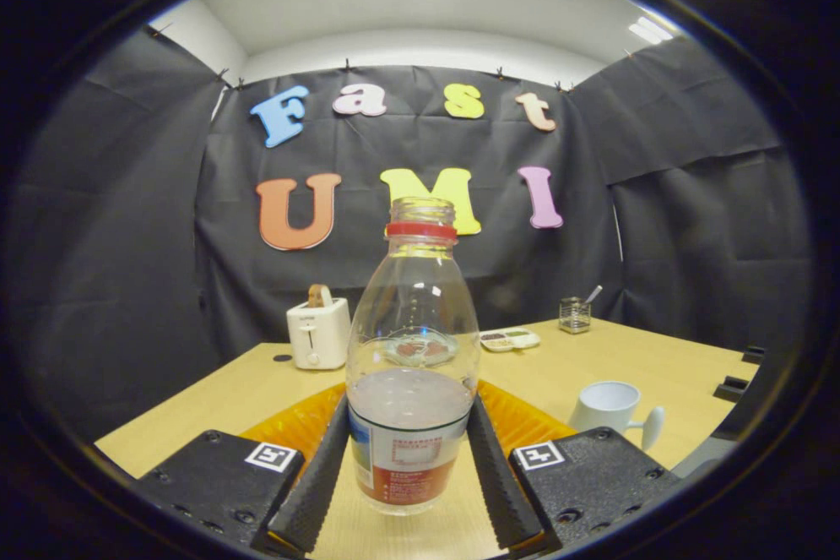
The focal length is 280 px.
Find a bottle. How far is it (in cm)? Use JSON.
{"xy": [412, 347], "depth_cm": 10.0}
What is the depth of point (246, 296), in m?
0.86
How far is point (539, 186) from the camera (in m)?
0.98
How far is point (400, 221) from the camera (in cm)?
10.9
